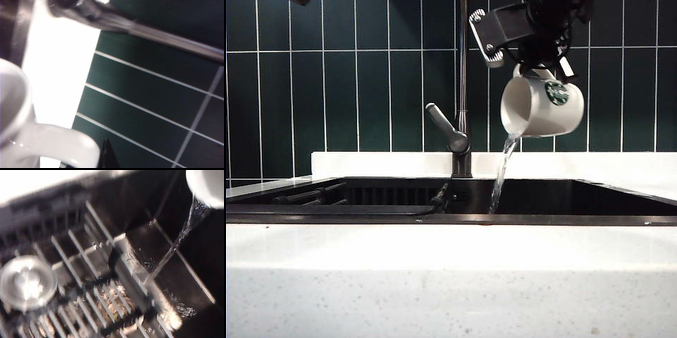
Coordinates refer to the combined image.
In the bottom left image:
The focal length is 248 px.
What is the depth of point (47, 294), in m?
0.39
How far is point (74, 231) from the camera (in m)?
0.46
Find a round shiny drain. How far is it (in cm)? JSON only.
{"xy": [26, 283], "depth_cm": 38.1}
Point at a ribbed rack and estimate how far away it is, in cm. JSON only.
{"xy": [98, 315], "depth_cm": 40.4}
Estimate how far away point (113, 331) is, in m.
0.40
